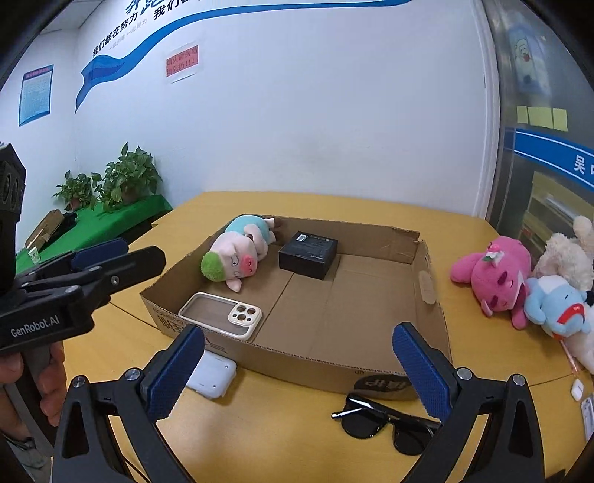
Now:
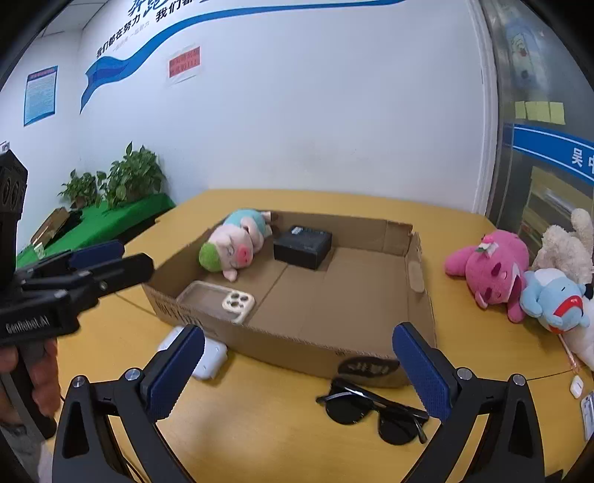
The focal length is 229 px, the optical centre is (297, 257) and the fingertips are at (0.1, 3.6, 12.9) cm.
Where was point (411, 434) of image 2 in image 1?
[424, 445]
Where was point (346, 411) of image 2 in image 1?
[362, 425]
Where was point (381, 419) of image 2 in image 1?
[396, 431]
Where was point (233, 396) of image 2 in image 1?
[243, 412]
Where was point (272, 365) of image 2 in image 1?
[284, 381]
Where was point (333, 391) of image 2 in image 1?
[348, 406]
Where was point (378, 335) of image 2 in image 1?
[385, 346]
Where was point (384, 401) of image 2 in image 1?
[398, 413]
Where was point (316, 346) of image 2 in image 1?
[333, 364]
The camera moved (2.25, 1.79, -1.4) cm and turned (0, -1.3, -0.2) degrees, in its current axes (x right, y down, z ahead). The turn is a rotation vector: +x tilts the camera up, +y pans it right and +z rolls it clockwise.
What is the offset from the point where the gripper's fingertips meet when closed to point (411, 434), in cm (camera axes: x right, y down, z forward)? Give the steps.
Match in image 1: (424, 445)
Lens distortion: too large to triangulate
Depth by eye: about 17.8 cm
Right of the camera: about 13.1 cm
Down from the camera: about 20.4 cm
Offset = (right, down, depth) - fingertips = (13.1, 20.4, 17.8) - (0.1, 3.6, 12.9) = (13.0, 16.8, 4.9) cm
Between the fingers? no
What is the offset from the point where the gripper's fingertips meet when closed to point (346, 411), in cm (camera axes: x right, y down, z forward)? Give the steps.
Match in image 1: (362, 425)
Lens distortion: too large to triangulate
Depth by eye: about 22.2 cm
Right of the camera: about 5.8 cm
Down from the camera: about 18.2 cm
Offset = (right, down, depth) - fingertips = (5.8, 18.2, 22.2) - (0.1, 3.6, 12.9) = (5.7, 14.6, 9.3) cm
Between the fingers? no
